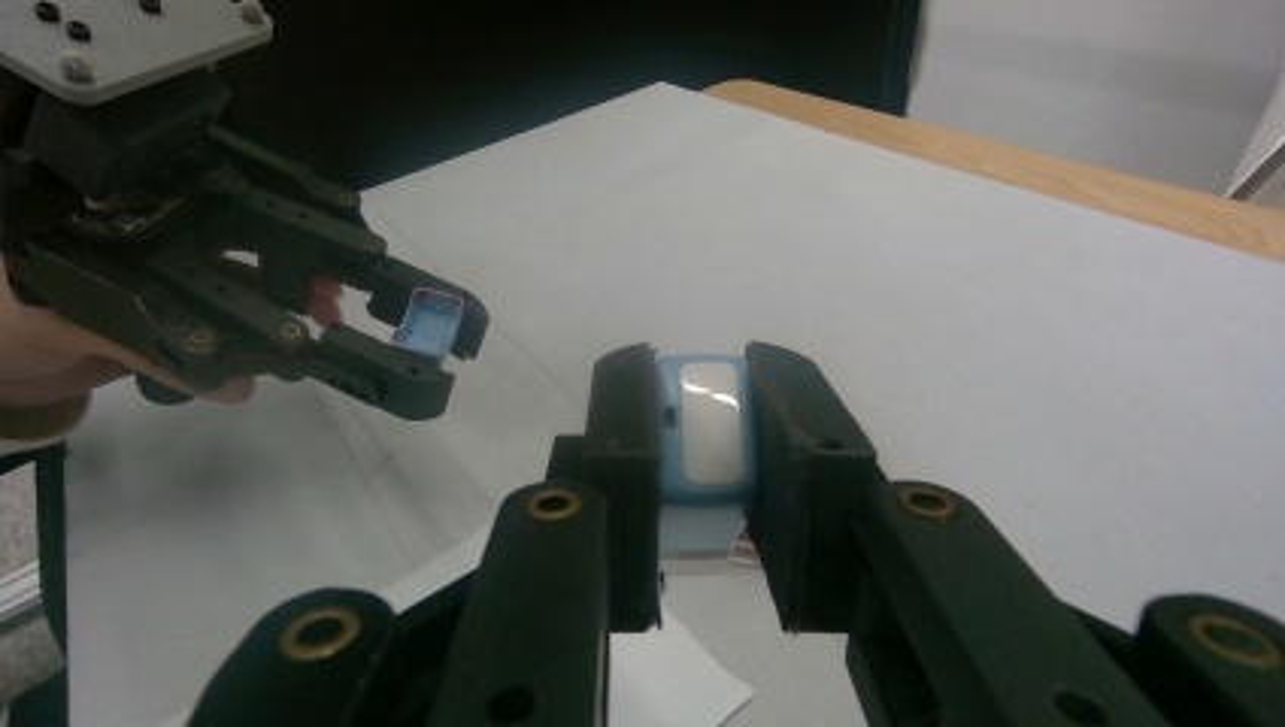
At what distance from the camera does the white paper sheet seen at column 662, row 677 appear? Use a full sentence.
From the viewpoint of this photo, the white paper sheet seen at column 662, row 677 is 195 millimeters away.

